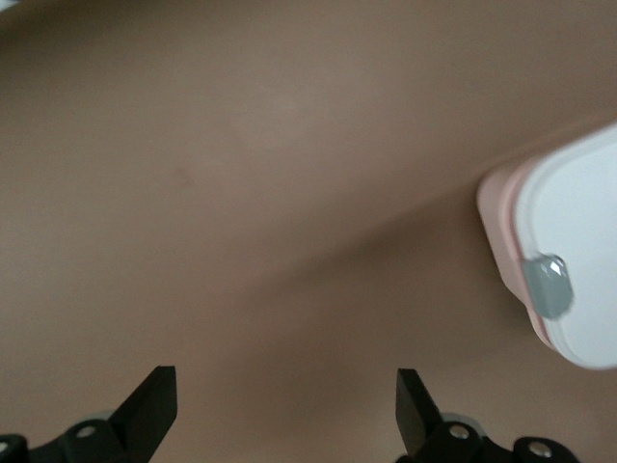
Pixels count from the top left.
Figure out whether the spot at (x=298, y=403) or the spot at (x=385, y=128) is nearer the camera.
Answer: The spot at (x=385, y=128).
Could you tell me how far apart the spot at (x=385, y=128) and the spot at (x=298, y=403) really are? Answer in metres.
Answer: 0.438 m.
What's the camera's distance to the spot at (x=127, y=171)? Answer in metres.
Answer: 0.512 m.
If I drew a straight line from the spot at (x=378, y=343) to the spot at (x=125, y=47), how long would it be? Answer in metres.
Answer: 0.536 m.
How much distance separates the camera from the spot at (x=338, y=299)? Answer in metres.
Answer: 0.551 m.
